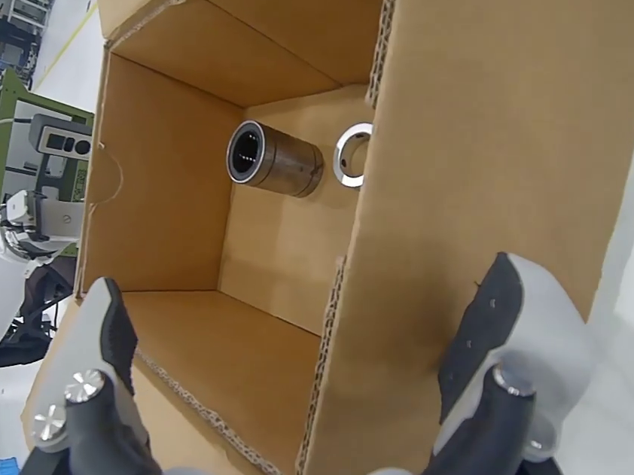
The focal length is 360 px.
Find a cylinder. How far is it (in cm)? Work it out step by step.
Position in the image: (272, 159)
Opposite edges: (227, 146), (322, 177)
Span in pixels = √((322 − 227)² + (177 − 146)²) = 100 px
Actual span ≈ 8.4 cm
Distance from the camera = focal length × actual span ÷ span in pixels = 360 × 8.4 ÷ 100 = 30.2 cm
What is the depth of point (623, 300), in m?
0.178
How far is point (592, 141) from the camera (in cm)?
14.2
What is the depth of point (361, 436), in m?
0.127
